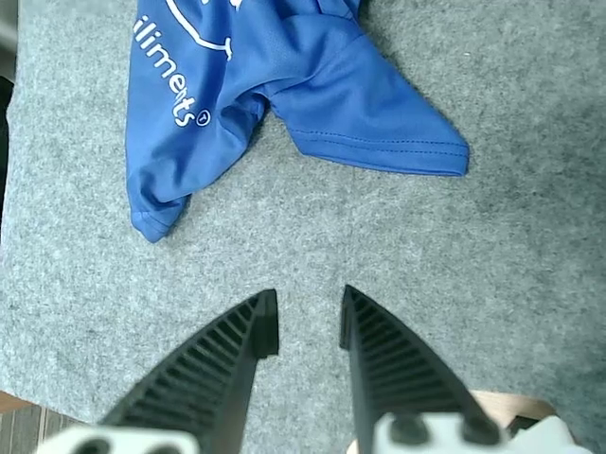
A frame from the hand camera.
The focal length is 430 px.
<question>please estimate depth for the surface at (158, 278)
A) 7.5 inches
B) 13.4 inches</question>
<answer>B) 13.4 inches</answer>
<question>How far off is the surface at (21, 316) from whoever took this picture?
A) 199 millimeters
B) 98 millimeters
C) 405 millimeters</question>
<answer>C) 405 millimeters</answer>
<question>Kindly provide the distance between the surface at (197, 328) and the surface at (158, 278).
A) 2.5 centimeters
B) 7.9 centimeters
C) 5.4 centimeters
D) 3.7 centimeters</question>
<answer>C) 5.4 centimeters</answer>
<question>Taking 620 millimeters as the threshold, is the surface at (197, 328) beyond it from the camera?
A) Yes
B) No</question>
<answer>B) No</answer>
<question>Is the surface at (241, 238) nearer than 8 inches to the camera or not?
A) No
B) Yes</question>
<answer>A) No</answer>
